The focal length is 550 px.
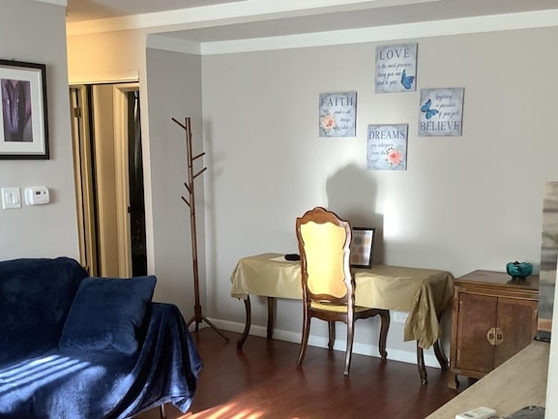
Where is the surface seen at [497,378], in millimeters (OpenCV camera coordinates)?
(582, 451, 1463)

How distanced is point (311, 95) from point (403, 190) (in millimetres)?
1008

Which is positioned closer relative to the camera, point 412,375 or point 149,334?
point 149,334

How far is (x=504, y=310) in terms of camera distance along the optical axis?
10.6 feet

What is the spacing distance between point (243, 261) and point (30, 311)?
1651 millimetres

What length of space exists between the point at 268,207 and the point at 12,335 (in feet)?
7.24

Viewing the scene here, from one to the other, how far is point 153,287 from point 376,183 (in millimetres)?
1807

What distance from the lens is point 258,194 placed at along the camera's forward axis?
14.7 ft

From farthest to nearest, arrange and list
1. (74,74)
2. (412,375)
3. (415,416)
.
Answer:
1. (74,74)
2. (412,375)
3. (415,416)

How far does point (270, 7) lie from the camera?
139 inches

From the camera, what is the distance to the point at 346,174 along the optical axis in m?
4.09

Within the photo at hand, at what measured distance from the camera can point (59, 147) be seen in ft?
11.0

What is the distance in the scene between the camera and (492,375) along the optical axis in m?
1.49

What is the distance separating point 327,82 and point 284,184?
0.85m

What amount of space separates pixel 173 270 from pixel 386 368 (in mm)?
1796

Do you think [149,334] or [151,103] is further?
[151,103]

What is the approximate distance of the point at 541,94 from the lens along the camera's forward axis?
342cm

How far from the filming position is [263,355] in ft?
13.2

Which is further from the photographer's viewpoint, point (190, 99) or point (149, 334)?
point (190, 99)

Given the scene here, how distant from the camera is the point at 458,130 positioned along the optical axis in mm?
3670

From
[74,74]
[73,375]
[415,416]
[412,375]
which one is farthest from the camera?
[74,74]

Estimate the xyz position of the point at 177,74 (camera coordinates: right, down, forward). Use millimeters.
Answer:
(-799, -1066, 4341)

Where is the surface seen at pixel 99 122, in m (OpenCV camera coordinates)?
(-1.50, -0.72, 4.59)
